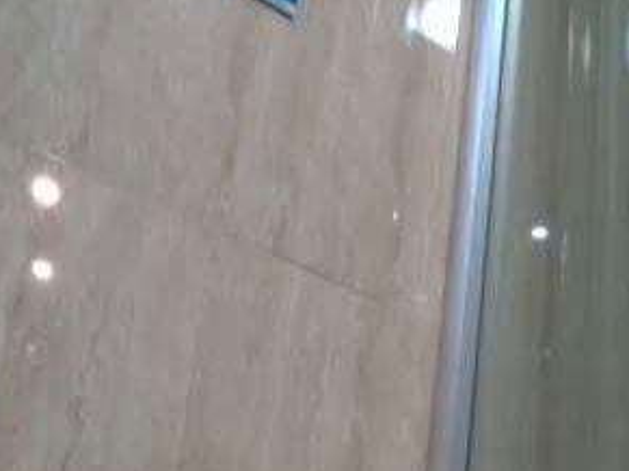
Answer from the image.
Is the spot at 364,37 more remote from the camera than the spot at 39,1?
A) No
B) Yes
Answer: B
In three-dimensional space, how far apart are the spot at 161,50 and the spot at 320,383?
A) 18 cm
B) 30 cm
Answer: B
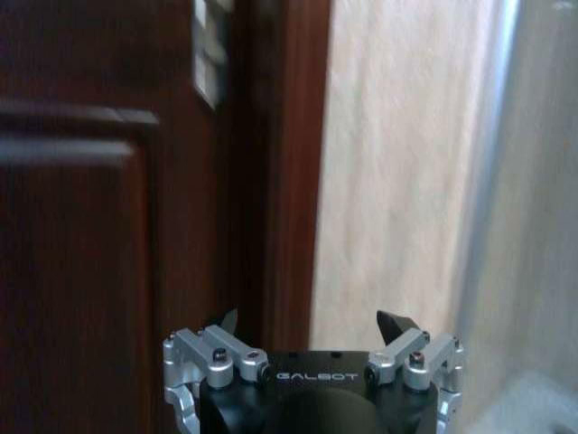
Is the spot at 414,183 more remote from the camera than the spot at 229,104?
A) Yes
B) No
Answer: A
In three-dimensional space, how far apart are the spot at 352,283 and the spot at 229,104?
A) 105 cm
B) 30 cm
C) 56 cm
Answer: B
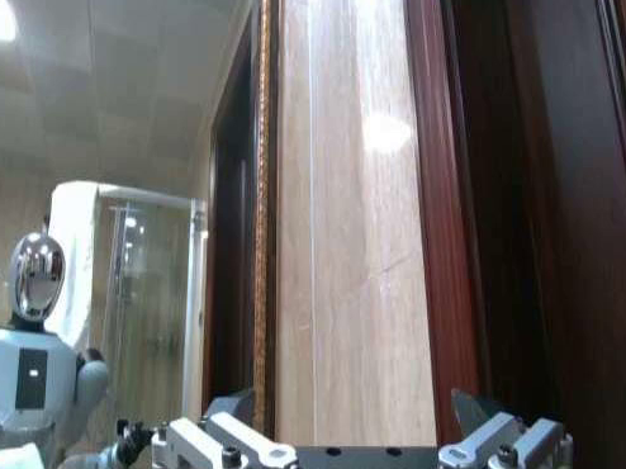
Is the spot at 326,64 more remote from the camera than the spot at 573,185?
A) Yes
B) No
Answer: A
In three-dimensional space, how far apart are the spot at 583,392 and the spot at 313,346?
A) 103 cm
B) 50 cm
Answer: B
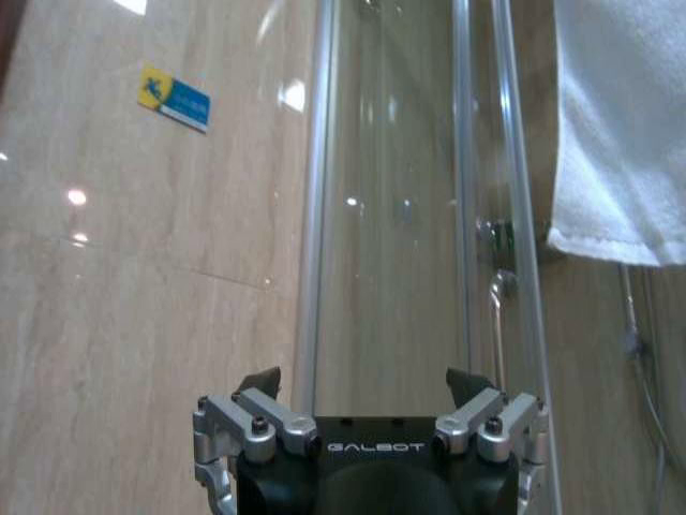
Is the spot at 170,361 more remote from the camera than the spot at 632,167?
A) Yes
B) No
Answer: A
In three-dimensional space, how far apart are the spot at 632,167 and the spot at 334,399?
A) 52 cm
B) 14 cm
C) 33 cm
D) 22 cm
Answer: A
